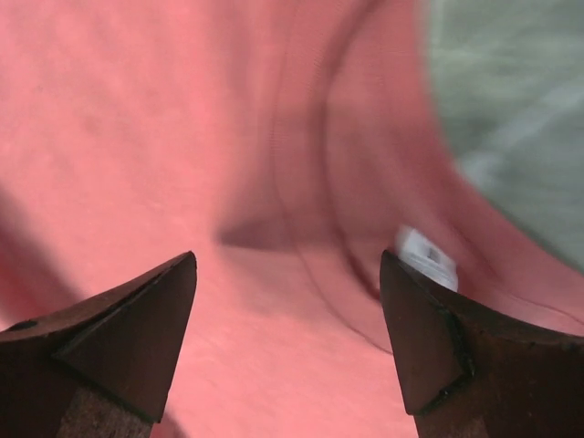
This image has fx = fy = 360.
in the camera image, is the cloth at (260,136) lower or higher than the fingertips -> higher
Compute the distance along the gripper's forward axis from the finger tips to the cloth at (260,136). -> roughly 2.7 cm
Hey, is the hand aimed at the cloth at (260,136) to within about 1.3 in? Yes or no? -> no
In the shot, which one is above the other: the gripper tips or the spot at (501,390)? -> the gripper tips
